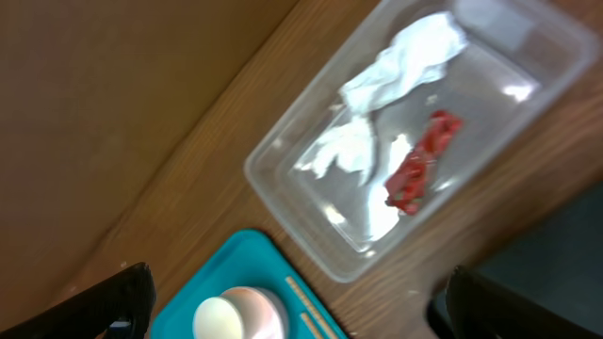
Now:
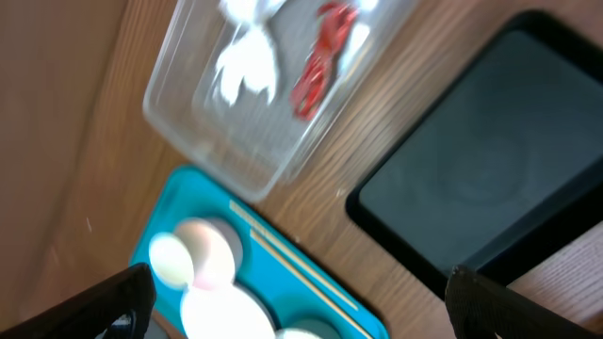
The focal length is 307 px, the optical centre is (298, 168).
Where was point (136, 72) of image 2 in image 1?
[228, 130]
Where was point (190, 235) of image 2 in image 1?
[245, 302]
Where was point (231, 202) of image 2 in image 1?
[288, 275]
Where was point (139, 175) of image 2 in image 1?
[197, 225]
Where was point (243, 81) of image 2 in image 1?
[336, 158]
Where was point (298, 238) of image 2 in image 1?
[354, 331]
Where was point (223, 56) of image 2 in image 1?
[322, 135]
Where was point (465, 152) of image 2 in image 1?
[563, 279]
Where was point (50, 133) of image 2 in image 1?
[131, 166]
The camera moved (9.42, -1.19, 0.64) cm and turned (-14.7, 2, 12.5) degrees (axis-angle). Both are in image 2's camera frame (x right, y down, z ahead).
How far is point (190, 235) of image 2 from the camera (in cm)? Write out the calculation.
Match in image 1: (245, 302)
Lens distortion: small
Corrected for the turn = (245, 302) rotated by (14.7, -2, -12.5) degrees = (258, 226)
Shift in x = 258 - 190 = 68 px
Pixels from centre = 258 - 298 = -40 px
Depth = (focal length · move right - pixels from centre · move ahead) / shift = (307 · 9.42 - (-40) · 0.64) / 68 = (2891.94 - (-25.6)) / 68 = 2917.54 / 68 = 42.9 cm
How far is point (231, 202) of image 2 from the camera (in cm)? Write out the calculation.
Match in image 1: (288, 275)
Lens distortion: small
Corrected for the turn = (288, 275) rotated by (14.7, -2, -12.5) degrees = (292, 194)
Shift in x = 292 - 231 = 61 px
Pixels from centre = 292 - 298 = -6 px
Depth = (focal length · move right - pixels from centre · move ahead) / shift = (307 · 9.42 - (-6) · 0.64) / 61 = (2891.94 - (-3.84)) / 61 = 2895.78 / 61 = 47.5 cm
